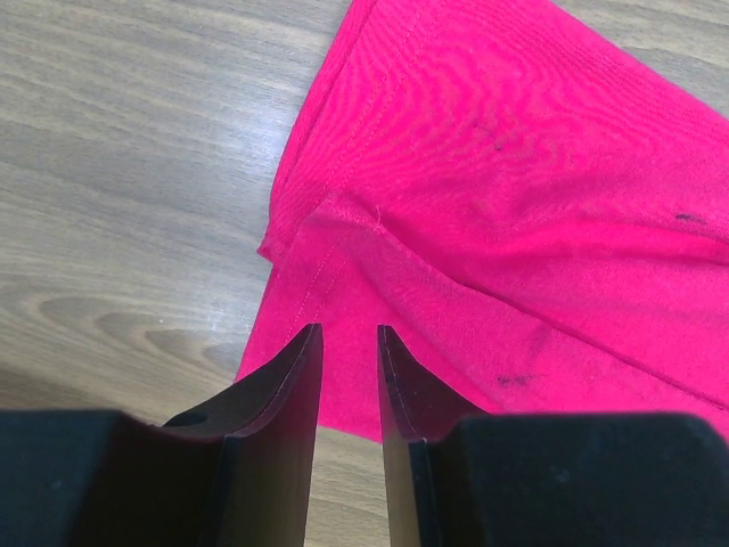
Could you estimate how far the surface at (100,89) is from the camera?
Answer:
0.179 metres
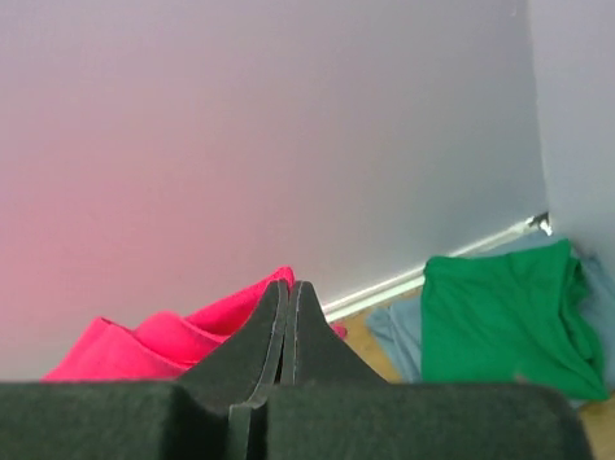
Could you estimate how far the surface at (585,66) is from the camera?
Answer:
0.467 metres
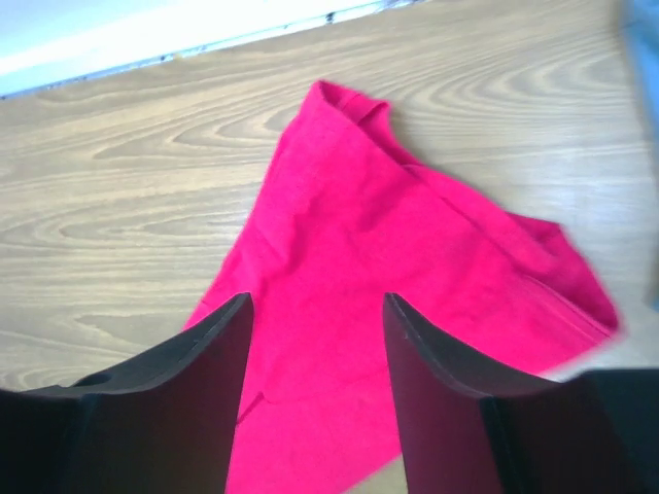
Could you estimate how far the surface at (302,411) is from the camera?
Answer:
0.321 metres
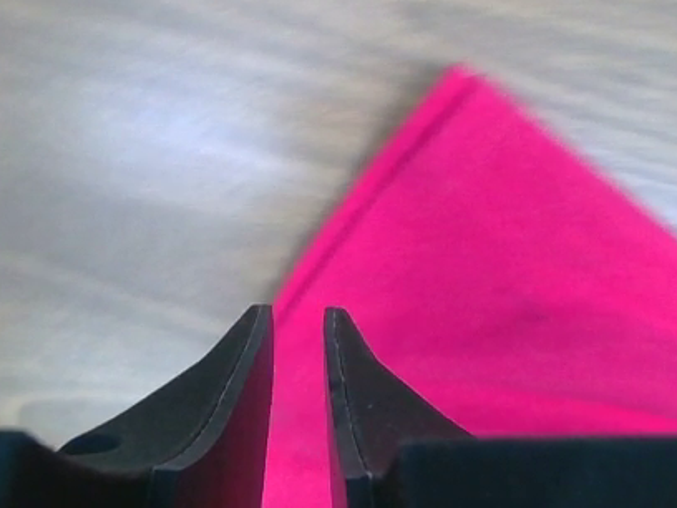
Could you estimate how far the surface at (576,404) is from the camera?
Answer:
0.239 metres
